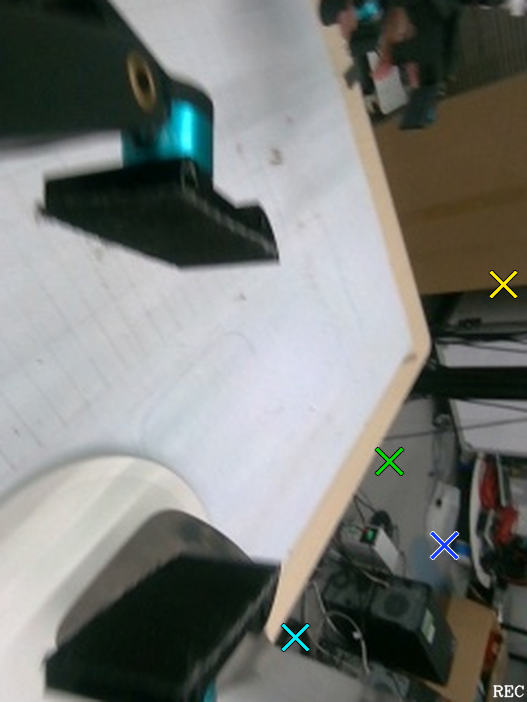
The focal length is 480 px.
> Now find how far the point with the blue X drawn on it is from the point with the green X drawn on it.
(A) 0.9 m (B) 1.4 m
A
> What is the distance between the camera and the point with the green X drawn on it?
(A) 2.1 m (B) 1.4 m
A
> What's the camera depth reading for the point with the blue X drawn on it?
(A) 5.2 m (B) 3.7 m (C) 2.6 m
C
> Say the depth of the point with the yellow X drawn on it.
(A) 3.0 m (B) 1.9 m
B
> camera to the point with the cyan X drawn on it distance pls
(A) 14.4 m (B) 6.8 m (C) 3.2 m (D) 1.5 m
D
